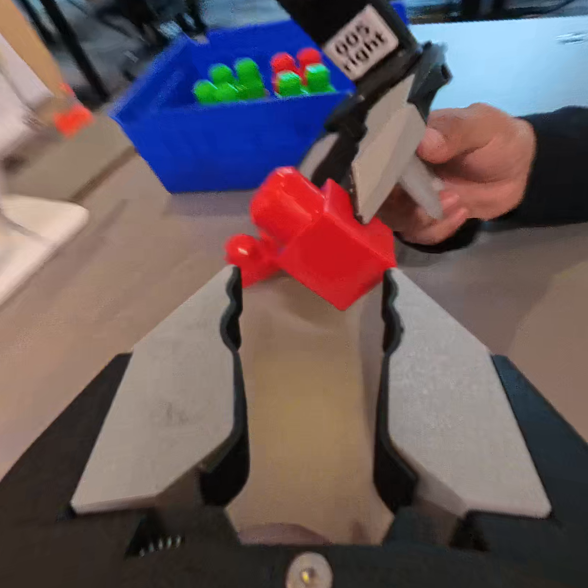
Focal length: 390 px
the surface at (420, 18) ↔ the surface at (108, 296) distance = 312 cm
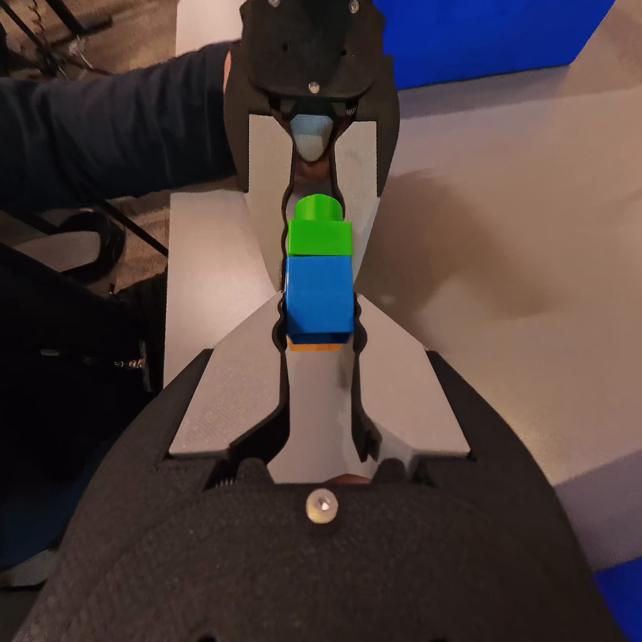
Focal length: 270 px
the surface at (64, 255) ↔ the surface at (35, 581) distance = 52 cm
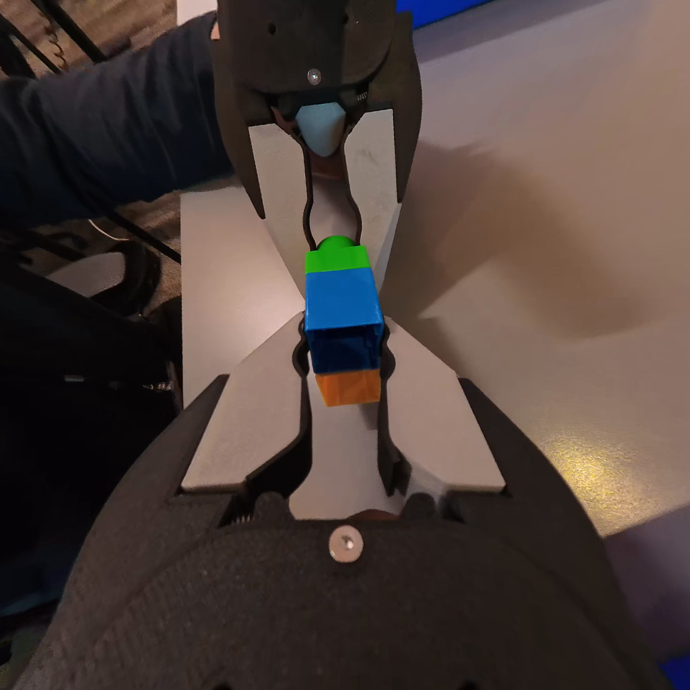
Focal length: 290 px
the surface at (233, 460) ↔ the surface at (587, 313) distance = 19 cm
